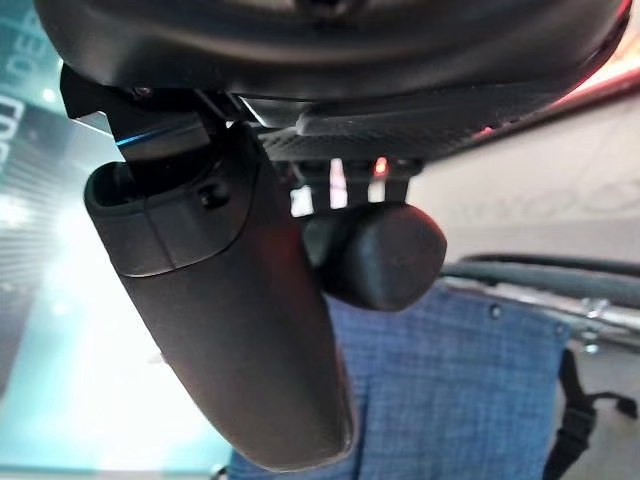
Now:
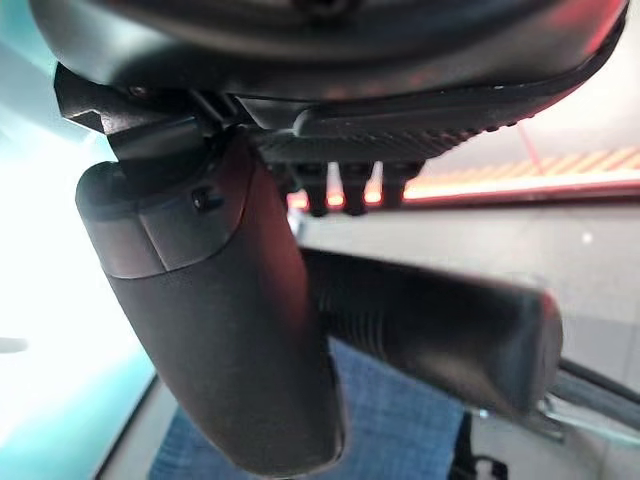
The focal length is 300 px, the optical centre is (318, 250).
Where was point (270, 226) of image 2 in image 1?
on the gripper
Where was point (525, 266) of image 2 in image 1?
[622, 173]
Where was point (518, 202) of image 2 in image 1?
[600, 98]
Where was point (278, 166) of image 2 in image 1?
on the gripper
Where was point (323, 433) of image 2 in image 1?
on the gripper
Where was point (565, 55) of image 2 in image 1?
on the gripper
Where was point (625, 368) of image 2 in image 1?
out of view
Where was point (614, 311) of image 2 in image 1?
out of view
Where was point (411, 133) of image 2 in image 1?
on the gripper
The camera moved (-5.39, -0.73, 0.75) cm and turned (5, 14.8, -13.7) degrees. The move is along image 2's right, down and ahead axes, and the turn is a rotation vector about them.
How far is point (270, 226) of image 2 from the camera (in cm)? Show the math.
In image 1: it moves with the camera, so can't triangulate
Depth by eye ≈ 6.5 cm
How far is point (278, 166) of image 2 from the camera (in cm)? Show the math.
In image 1: it moves with the camera, so can't triangulate
Depth by eye ≈ 9.5 cm
